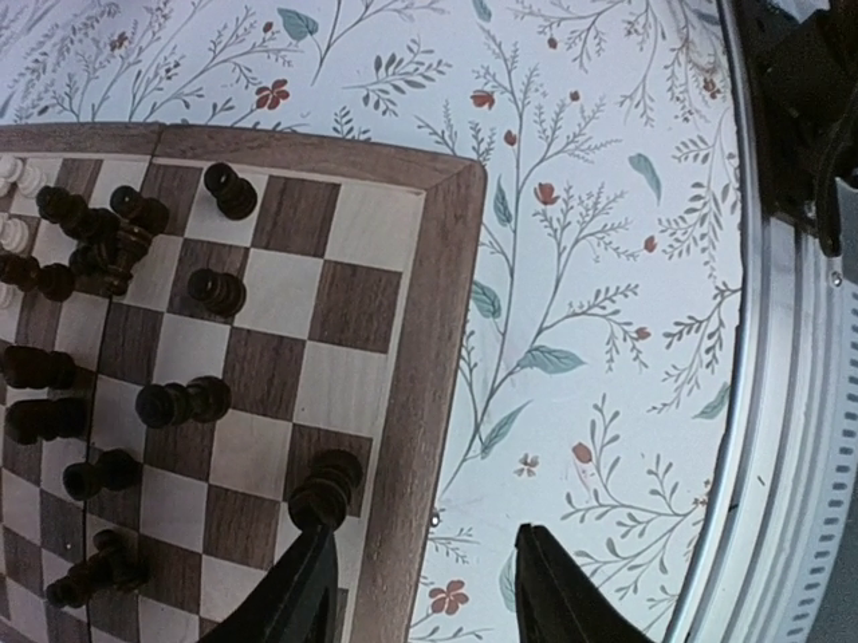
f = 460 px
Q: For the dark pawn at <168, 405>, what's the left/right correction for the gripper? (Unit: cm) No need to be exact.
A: left: 7 centimeters
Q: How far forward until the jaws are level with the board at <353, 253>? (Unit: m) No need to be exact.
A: 0.10 meters
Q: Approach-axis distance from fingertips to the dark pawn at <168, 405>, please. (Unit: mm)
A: 29 millimeters
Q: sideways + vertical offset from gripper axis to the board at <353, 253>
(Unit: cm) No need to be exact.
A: left: 3 centimeters / up: 4 centimeters
